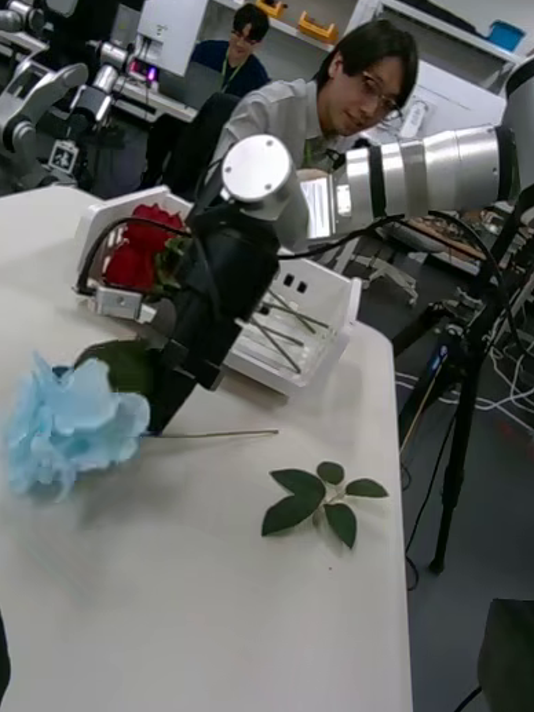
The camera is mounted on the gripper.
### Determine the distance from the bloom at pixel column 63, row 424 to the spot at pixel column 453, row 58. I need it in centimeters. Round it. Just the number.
584

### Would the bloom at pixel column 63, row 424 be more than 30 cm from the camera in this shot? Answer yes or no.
Yes.

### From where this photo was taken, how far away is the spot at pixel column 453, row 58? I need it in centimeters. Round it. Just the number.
510

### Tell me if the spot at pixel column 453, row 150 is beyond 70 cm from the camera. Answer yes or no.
No.

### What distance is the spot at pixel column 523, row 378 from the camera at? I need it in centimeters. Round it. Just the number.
358

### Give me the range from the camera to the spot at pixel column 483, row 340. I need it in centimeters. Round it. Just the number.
117

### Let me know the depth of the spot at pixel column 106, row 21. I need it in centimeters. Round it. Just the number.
194

